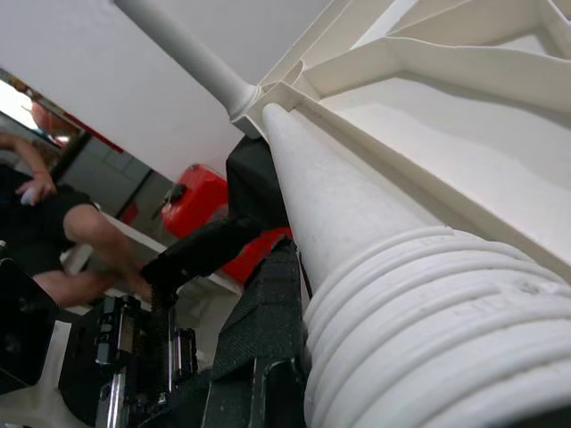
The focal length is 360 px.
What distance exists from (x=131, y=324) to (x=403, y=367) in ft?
0.507

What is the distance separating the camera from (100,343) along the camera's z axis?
164 mm

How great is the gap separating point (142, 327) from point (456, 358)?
162 millimetres

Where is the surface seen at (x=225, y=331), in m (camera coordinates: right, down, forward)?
(-0.013, 0.025, 0.076)

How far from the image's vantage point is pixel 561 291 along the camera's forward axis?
68 millimetres

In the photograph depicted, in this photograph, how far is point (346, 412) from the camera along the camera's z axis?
62 mm

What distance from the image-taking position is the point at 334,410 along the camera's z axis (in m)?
0.064

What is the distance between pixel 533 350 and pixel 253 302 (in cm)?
4.8

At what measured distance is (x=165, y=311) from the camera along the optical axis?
0.198 m

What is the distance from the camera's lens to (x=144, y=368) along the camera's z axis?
0.168 m

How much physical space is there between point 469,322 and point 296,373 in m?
0.032

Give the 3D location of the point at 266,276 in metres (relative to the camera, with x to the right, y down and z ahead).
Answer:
(-0.004, 0.015, 0.082)

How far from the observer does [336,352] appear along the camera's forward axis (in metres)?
0.068

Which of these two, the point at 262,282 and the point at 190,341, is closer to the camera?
the point at 262,282

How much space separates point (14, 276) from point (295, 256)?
15.1 centimetres

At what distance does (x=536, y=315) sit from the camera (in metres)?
0.061

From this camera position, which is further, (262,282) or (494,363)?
(262,282)

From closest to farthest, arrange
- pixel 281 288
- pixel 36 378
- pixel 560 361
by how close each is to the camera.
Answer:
pixel 560 361 → pixel 281 288 → pixel 36 378

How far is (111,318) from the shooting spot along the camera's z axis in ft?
0.574

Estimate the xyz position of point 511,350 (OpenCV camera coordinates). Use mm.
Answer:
(35, 21, 56)

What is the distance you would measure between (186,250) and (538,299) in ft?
0.539

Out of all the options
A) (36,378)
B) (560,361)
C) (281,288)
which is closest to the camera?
(560,361)
